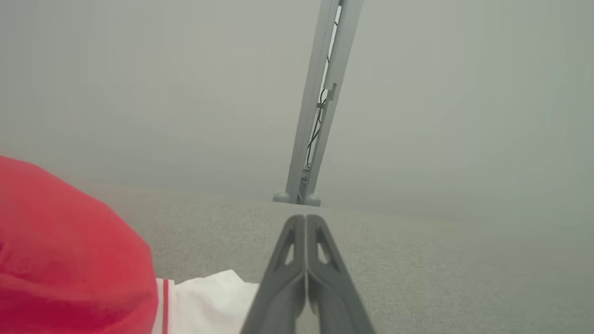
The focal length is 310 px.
<question>Tell me if point [70, 19] is beyond 0.9 m from the camera. (Y/N)</question>
<answer>N</answer>
<question>What's the range from the camera to point [143, 114]? Report lengths in meters.</question>
<answer>~0.614 m</answer>
<question>Which one is closer up, point [586, 283] or point [355, 10]?</question>
<answer>point [586, 283]</answer>
<question>Range to point [72, 112]? Report lengths in meters.</question>
<answer>~0.602 m</answer>
<question>How far is point [263, 170] located from point [305, 98]? Report lengths in meters.</question>
<answer>~0.181 m</answer>
<question>Find out if point [263, 170] is farther than 0.3 m from the camera
(Y/N)</question>
<answer>Y</answer>
<question>From this vantage point, how far off is point [305, 98]? Report lengths in meters.</question>
<answer>~0.627 m</answer>
